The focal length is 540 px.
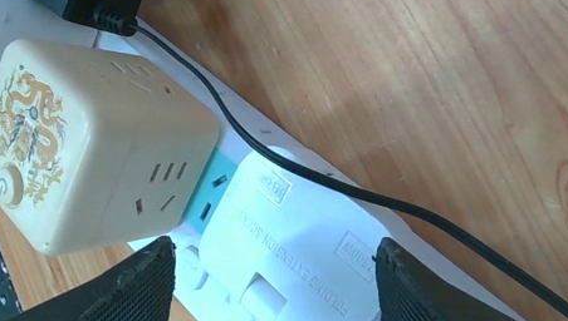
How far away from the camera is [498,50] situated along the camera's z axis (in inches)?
6.69

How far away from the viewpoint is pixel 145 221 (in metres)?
0.188

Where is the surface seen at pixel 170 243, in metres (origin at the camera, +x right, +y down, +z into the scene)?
(-0.030, 0.022, 0.141)

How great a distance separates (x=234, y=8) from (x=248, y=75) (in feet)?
0.098

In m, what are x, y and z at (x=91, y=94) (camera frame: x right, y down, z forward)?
(-0.057, -0.019, 0.162)

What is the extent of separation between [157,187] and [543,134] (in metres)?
0.125

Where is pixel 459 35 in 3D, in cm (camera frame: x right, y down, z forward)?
(5.8, -4.1, 17.7)

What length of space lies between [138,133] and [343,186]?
0.213ft

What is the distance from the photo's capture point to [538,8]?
0.530 ft

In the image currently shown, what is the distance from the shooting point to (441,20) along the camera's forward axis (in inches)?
7.08

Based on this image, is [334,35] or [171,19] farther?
[171,19]

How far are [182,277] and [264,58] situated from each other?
95mm

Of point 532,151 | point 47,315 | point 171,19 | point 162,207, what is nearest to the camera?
point 47,315

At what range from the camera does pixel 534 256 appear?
6.66 inches

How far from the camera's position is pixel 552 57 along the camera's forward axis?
0.161 metres

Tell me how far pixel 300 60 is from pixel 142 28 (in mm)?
73

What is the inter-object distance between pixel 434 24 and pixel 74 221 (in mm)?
133

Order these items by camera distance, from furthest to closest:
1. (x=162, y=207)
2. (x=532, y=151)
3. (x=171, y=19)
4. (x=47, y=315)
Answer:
(x=171, y=19)
(x=162, y=207)
(x=532, y=151)
(x=47, y=315)

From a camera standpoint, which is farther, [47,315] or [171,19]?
[171,19]

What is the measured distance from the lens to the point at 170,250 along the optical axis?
13.9 cm

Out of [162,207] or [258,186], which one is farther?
[162,207]

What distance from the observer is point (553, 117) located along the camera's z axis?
0.162m

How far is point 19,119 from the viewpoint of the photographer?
0.575 ft
